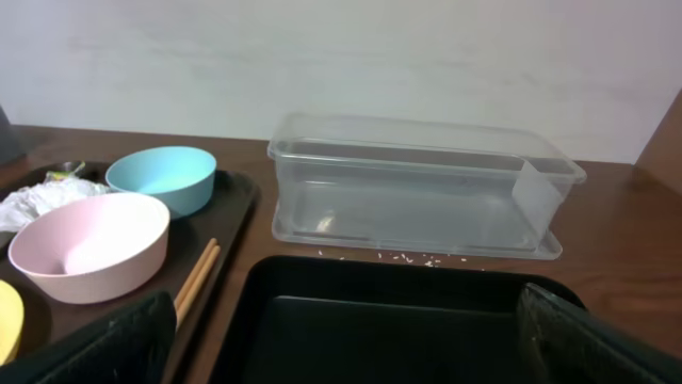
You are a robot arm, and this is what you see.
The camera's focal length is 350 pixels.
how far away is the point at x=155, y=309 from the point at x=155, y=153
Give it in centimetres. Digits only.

40.5

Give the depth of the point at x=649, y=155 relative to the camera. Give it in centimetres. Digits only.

60.4

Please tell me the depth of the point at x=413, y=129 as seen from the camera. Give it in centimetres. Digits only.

49.2

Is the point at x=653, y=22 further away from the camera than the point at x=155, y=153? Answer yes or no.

Yes

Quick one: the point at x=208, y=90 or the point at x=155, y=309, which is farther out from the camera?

point at x=208, y=90

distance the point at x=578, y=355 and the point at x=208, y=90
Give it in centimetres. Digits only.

61.1

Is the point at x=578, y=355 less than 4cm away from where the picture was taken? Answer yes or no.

No

